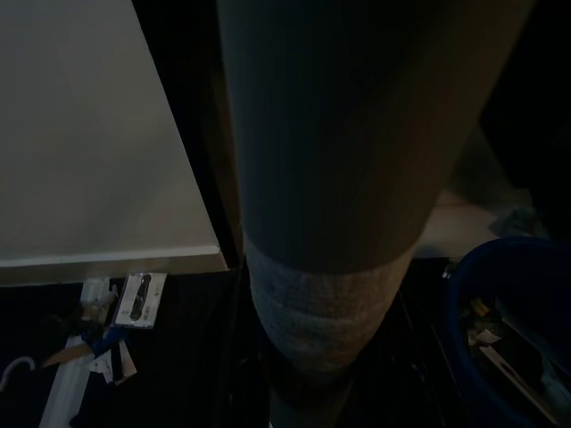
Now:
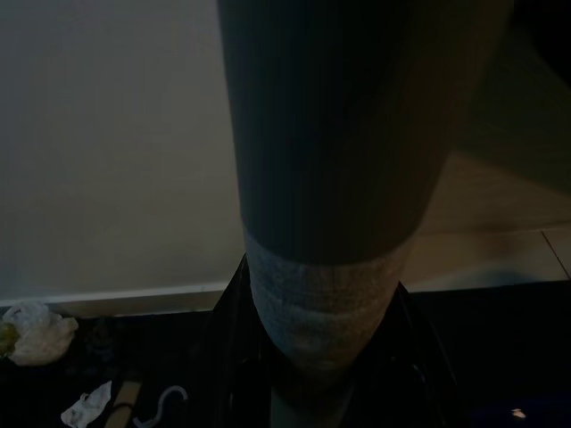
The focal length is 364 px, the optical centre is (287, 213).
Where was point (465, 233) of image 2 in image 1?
hidden
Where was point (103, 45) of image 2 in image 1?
out of view
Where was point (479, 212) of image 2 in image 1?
hidden
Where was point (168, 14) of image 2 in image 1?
out of view
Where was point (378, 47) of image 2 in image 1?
on the gripper
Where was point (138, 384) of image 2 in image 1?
out of view
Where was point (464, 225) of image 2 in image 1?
hidden
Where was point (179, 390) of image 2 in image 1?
[28, 361]
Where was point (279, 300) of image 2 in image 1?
on the gripper
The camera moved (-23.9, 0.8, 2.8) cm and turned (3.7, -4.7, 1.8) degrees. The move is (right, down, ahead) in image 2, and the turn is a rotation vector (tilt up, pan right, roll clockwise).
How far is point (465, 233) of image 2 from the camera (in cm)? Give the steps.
In image 1: hidden, so can't triangulate
Depth ≈ 87.0 cm
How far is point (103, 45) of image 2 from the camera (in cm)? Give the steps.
In image 1: out of view, so can't triangulate
Depth ≈ 37.8 cm
